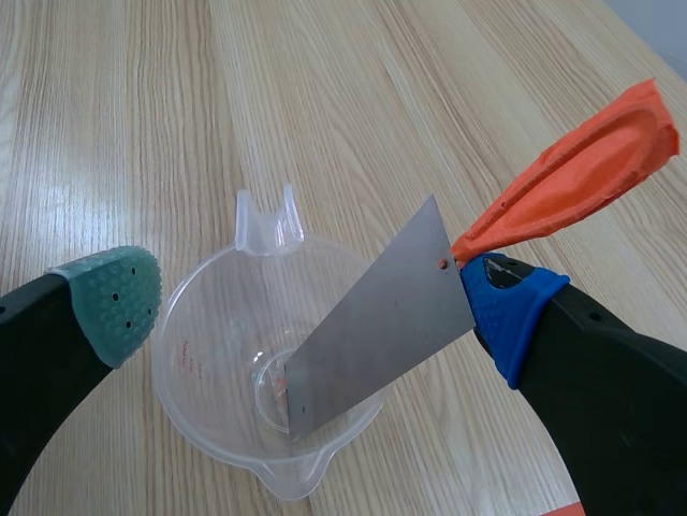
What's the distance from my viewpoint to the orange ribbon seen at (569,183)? 9.1 cm.
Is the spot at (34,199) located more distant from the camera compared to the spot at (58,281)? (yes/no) Yes.
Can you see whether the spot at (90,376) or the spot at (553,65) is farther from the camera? The spot at (553,65).
